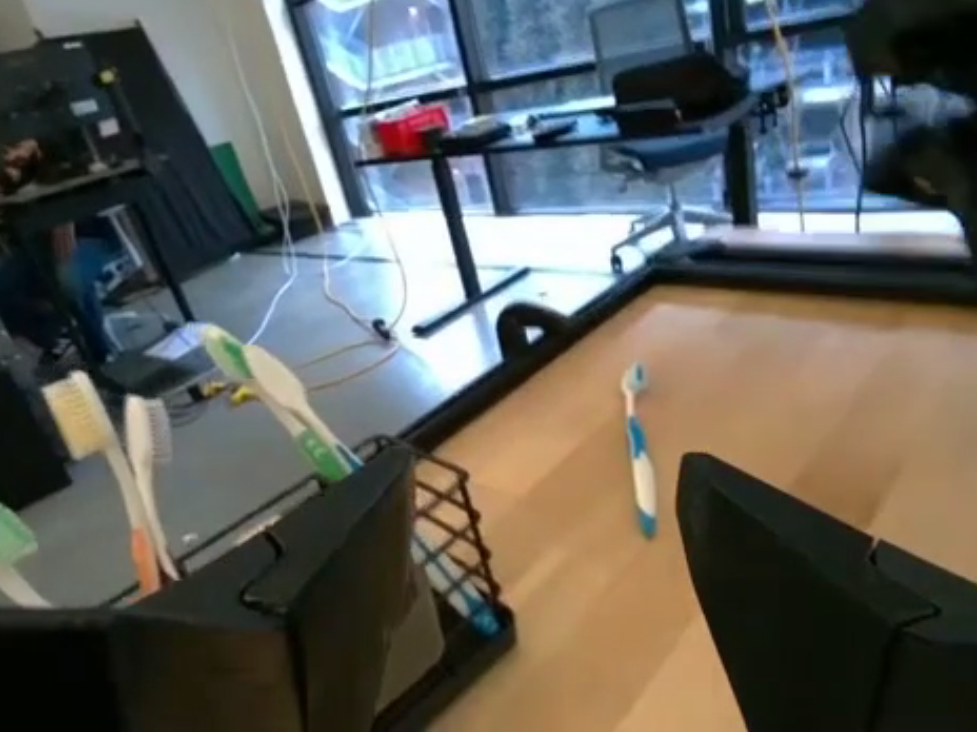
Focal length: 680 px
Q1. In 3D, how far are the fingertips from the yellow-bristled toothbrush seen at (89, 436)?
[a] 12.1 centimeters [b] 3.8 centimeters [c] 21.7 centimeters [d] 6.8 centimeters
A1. c

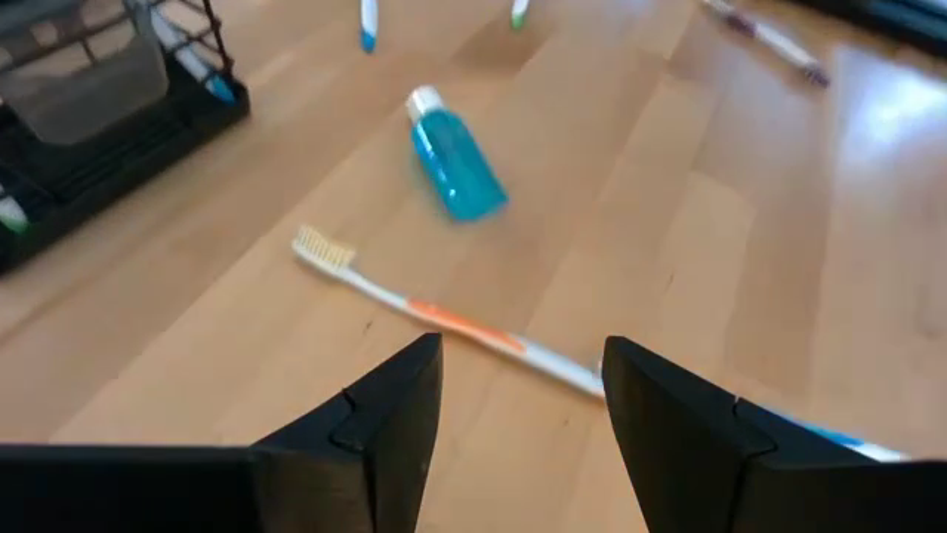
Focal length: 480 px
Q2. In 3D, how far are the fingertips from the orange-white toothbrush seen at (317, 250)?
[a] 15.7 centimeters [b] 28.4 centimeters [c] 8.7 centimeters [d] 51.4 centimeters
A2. a

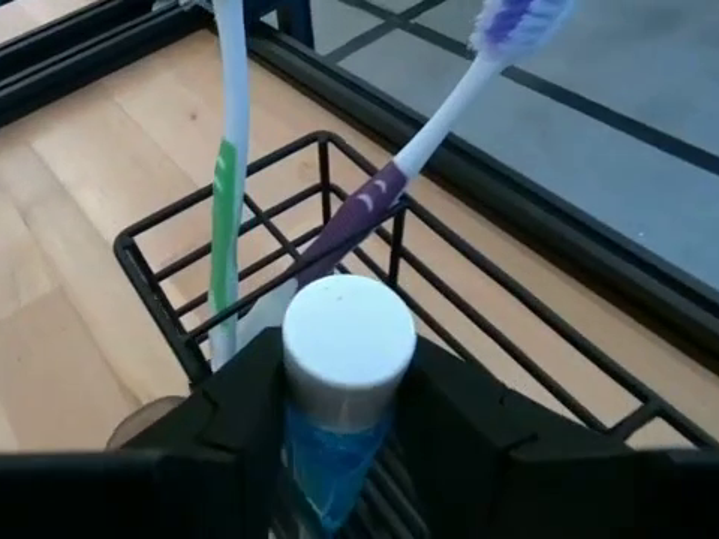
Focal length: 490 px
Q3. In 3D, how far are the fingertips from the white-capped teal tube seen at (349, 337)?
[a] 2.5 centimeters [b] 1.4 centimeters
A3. a

